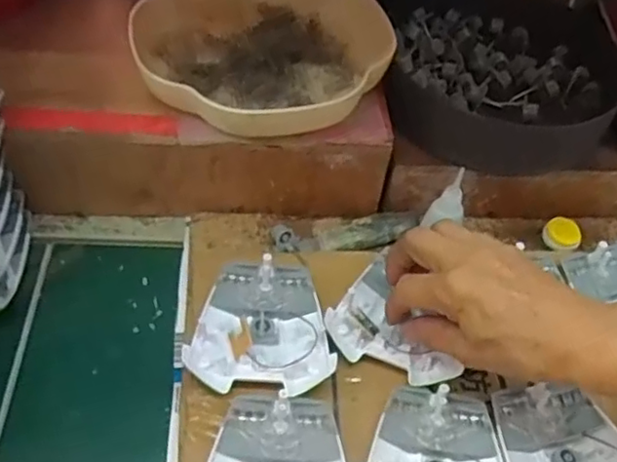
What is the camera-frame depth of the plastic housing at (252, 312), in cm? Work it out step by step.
Edge pixels: (182, 356), (337, 356)
Physical size parallel to the image plane ≈ 11.4 cm
Apparent size = 337 - 182 = 155 px
Focal length ≈ 620 px
Depth = focal length · physical size / apparent size = 620 · 11.4 / 155 = 45.6 cm
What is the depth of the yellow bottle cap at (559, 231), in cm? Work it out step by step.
Edge pixels: (541, 235), (582, 235)
Physical size parallel to the image plane ≈ 3.6 cm
Apparent size = 582 - 541 = 41 px
Depth = focal length · physical size / apparent size = 620 · 3.6 / 41 = 54.4 cm
